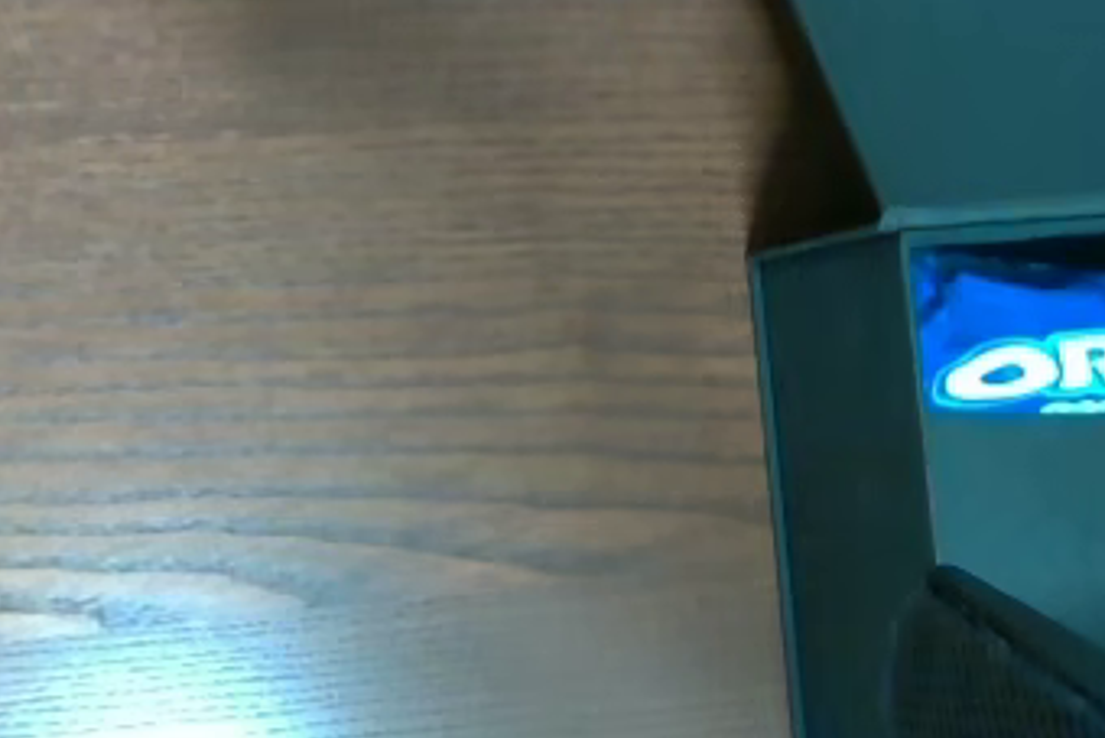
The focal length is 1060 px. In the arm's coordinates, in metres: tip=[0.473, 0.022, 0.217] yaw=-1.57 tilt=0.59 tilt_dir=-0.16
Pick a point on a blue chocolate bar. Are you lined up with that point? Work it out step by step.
Blue chocolate bar: at (1051, 339)
Where the gripper would land: (310, 446)
Error right in the image ~ 0.205 m
Error up in the image ~ 0.034 m
Image right, in the arm's axes = (cos(yaw), sin(yaw)) = (cos(-1.57), sin(-1.57)) = (0.001, -1.000)
Image up, in the arm's axes = (-sin(yaw), cos(yaw)) = (1.000, 0.001)
Move = error right * image right + error up * image up = 0.205 * (0.001, -1.000) + 0.034 * (1.000, 0.001) = (0.034, -0.205) m
New position = tip + move = (0.473, 0.022) + (0.034, -0.205) = (0.507, -0.183) m
Distance to move = sqrt(0.034**2 + (-0.205)**2) = 0.208 m
Lined up (within 0.02 m)? 0.208 >= 0.02, so no
